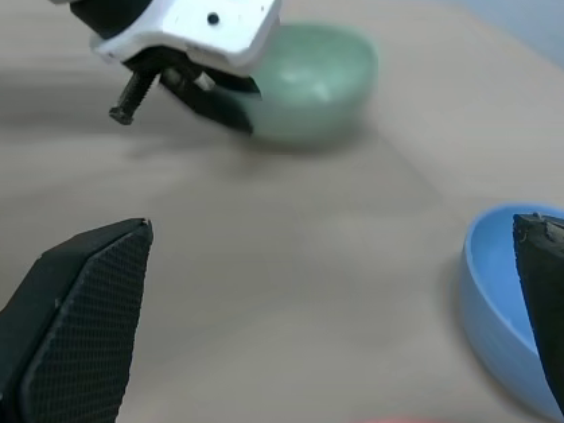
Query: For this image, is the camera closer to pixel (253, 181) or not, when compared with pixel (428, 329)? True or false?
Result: false
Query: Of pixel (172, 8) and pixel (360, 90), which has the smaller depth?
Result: pixel (172, 8)
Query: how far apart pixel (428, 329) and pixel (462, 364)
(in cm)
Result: Roughly 2.4 centimeters in a straight line.
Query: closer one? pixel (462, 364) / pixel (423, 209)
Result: It looks like pixel (462, 364) is nearer.
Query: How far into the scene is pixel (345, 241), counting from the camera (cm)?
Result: It's 32.5 centimeters away.
